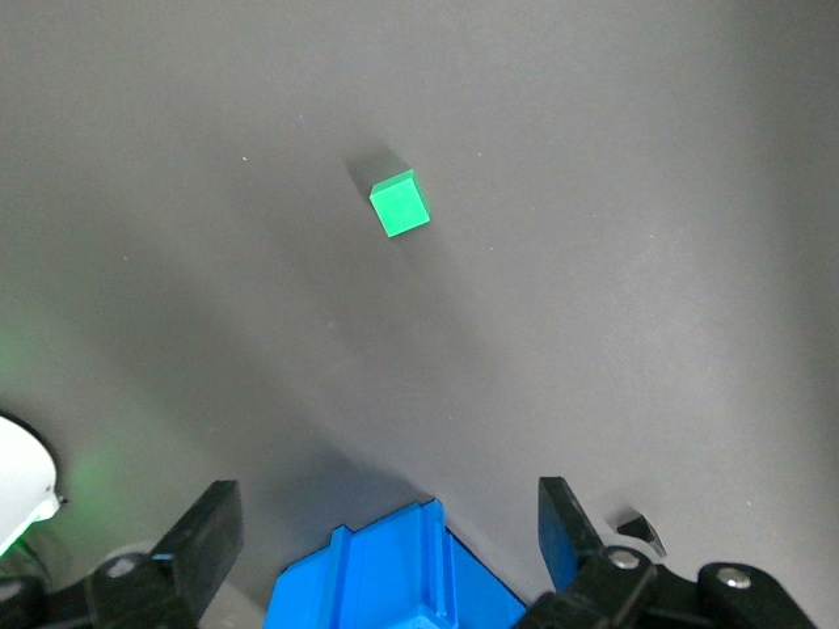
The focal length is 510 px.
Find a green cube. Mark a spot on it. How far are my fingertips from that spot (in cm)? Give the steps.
Where the fingertips would meet: at (391, 512), depth ≈ 16.4 cm
Green cube: at (397, 199), depth ≈ 38.0 cm
Forward = object depth − fingertip depth = 38.0 − 16.4 = 21.6 cm
Right of the fingertips ≈ -0.9 cm
Down from the fingertips ≈ -15.2 cm
Straight-line distance = √(forward² + right² + down²) = √(21.6² + (-0.9)² + (-15.2)²) = 26.4 cm
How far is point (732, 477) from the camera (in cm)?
56.3
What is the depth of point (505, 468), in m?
0.554
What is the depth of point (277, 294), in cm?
45.3
